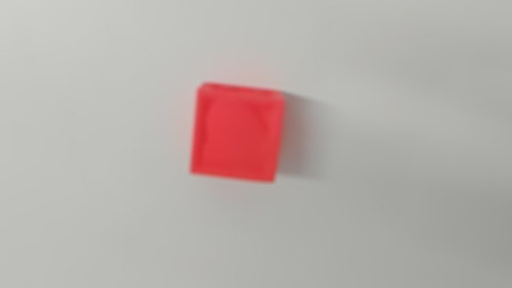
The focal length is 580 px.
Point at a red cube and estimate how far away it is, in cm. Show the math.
Position in the image: (235, 144)
Opposite edges: (195, 127), (280, 137)
Apparent size = sqrt((280 - 195)**2 + (137 - 127)**2) = 86 px
True size ~ 5.3 cm
Depth = focal length * true size / apparent size = 580 * 5.3 / 86 = 35.7 cm
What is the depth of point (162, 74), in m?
0.396
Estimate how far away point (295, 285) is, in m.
0.438
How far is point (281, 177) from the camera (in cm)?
41.5
